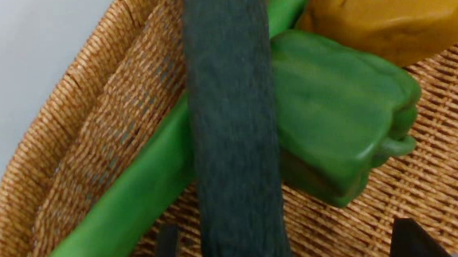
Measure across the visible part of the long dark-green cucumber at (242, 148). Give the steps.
True span ≈ 3.4 cm
Endpoints: (195, 154), (278, 145)
Span in pixels = √((278 − 195)² + (154 − 145)²) = 83 px
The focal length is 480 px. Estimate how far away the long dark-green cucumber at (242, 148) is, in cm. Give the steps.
Distance = focal length × true span / span in pixels = 480 × 3.4 / 83 = 19.7 cm
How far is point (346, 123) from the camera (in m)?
0.213
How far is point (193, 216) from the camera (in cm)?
27.0
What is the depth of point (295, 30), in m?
0.245
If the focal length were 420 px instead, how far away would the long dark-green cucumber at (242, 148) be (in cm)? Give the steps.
Distance = focal length × true span / span in pixels = 420 × 3.4 / 83 = 17.2 cm
